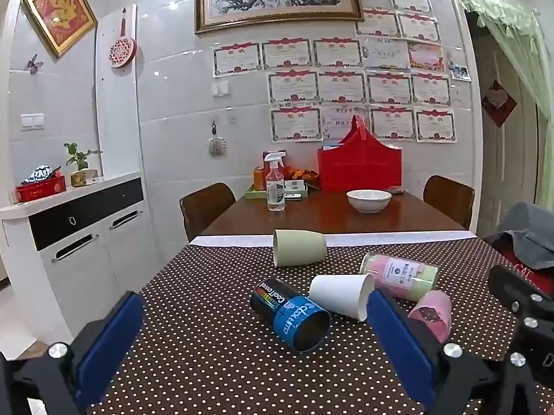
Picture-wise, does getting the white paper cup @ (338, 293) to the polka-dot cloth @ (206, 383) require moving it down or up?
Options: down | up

down

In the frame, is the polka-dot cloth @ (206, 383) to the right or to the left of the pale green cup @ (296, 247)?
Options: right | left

left

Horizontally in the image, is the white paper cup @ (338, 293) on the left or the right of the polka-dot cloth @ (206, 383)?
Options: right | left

right

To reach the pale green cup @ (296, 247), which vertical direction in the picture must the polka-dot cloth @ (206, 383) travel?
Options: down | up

up

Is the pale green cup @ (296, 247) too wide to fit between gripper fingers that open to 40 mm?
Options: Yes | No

Yes

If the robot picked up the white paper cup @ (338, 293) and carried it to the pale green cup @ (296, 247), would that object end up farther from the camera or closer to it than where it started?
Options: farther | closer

farther

